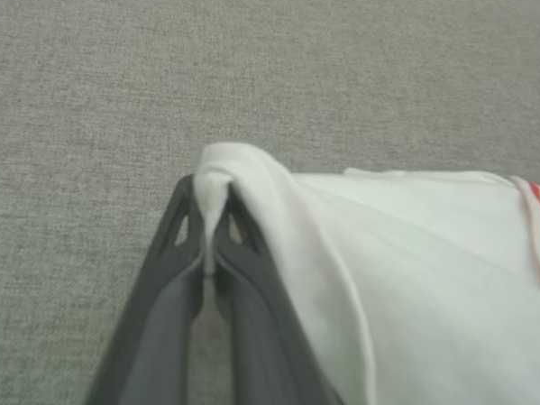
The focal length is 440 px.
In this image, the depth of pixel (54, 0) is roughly 18 cm.
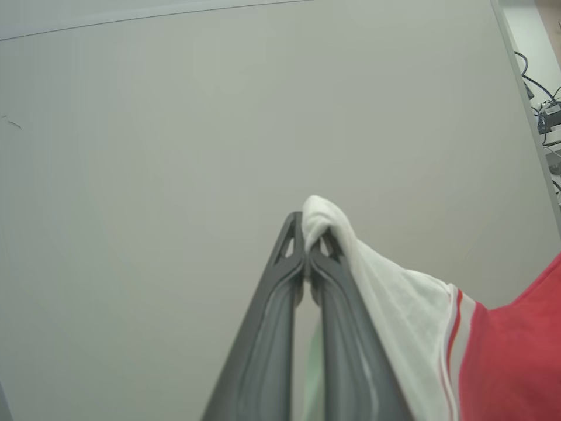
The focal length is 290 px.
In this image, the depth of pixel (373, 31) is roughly 52 cm.
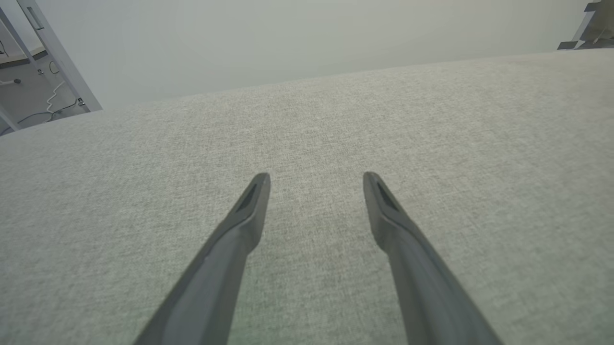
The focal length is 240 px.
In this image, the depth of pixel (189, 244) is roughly 11 cm.
